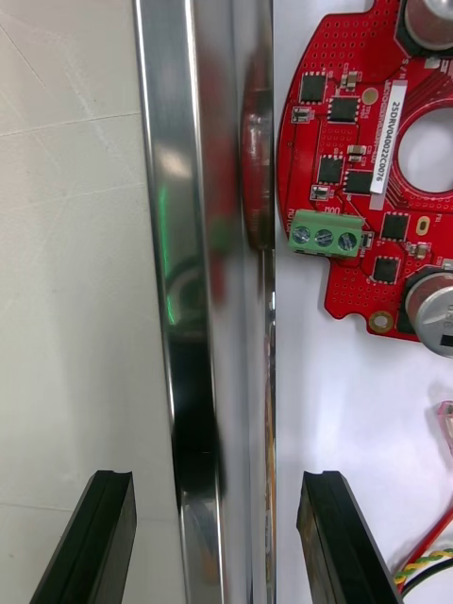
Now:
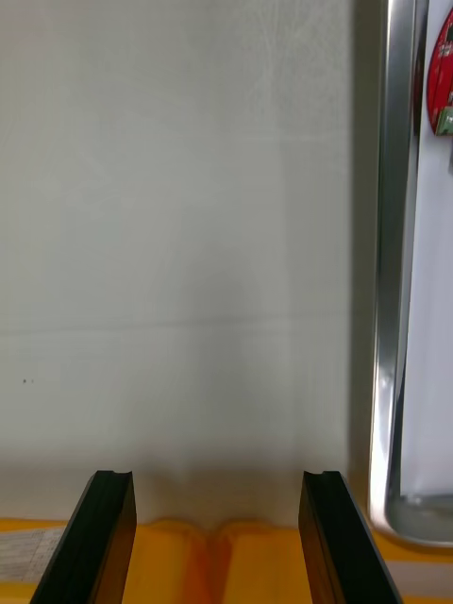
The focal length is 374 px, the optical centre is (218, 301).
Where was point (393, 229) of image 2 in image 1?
out of view
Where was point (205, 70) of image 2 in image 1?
out of view
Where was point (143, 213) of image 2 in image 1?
out of view
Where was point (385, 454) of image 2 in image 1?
out of view
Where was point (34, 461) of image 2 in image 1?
out of view
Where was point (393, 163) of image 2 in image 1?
out of view
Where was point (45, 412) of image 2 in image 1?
out of view
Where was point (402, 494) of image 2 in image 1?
out of view
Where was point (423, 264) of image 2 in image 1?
out of view
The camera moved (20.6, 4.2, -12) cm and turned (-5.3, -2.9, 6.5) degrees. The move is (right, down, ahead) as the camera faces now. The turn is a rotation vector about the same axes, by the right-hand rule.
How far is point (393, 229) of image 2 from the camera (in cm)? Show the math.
Match in image 1: out of view, so can't triangulate
Depth ≈ 19.0 cm
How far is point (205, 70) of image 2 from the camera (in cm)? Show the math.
Match in image 1: out of view, so can't triangulate
Depth ≈ 17.2 cm
